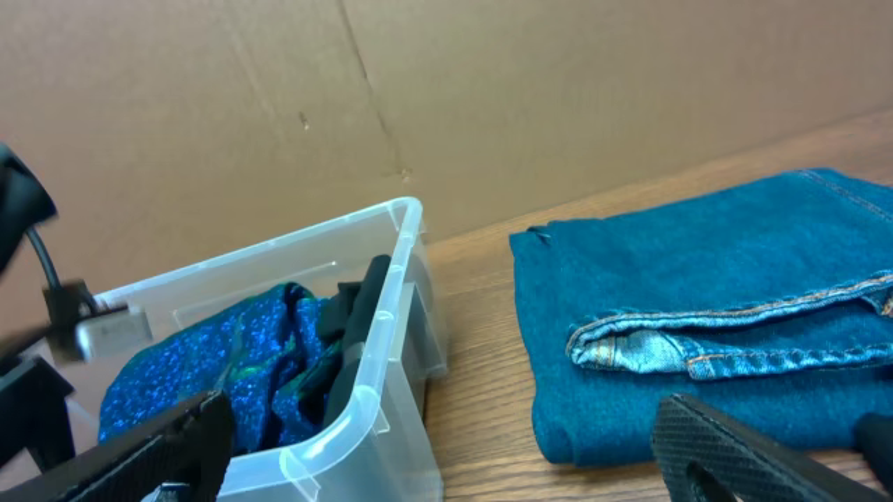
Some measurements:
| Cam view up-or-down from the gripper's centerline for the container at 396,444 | down |
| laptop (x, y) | not visible |
